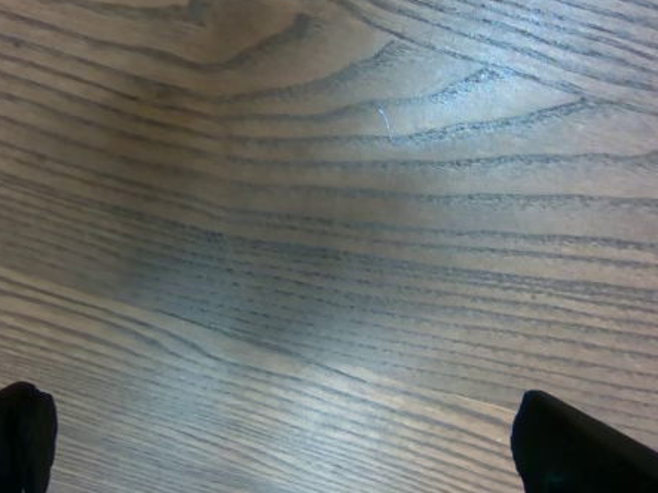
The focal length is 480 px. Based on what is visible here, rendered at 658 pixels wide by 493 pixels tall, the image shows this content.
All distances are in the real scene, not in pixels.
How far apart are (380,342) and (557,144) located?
95 mm

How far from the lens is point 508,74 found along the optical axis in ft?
0.528

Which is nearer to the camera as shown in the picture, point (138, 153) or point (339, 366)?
point (138, 153)

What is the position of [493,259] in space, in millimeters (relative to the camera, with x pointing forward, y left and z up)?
(183, -59, -5)

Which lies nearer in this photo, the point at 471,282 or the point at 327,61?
the point at 327,61

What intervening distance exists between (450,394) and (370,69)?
0.131m

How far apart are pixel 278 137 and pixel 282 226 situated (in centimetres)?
3.3

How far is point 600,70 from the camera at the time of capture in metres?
0.161

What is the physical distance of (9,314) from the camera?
19.0 centimetres

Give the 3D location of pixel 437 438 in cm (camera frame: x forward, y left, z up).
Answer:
(21.0, -4.5, -8.1)

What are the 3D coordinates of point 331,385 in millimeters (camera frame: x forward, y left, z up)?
(201, -1, -57)

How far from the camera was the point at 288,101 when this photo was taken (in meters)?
0.163

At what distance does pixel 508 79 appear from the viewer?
6.36 inches

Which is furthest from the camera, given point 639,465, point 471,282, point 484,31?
point 471,282

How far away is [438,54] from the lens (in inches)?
6.24

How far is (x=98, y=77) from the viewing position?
15.9 centimetres

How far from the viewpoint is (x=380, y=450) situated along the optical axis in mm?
213

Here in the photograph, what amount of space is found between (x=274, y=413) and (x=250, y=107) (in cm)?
12.7

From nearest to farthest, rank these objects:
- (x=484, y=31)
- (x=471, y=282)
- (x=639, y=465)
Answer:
(x=639, y=465) < (x=484, y=31) < (x=471, y=282)

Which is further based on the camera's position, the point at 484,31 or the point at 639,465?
the point at 484,31

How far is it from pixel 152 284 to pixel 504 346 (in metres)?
0.140

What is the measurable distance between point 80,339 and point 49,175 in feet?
0.229

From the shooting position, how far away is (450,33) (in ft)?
0.513
